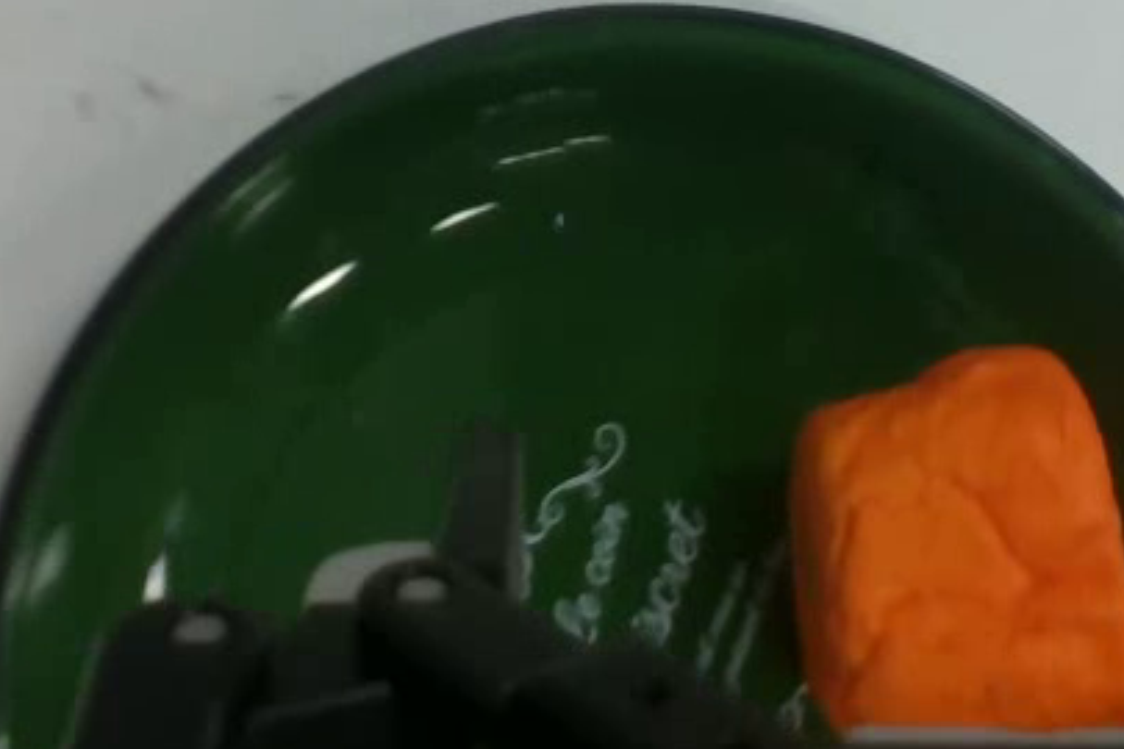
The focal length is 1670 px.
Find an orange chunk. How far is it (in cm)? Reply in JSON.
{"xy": [961, 581], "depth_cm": 25.8}
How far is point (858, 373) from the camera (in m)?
0.318
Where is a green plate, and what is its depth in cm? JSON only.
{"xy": [623, 234], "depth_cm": 32.3}
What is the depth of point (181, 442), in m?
0.302
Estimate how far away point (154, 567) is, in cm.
29.7
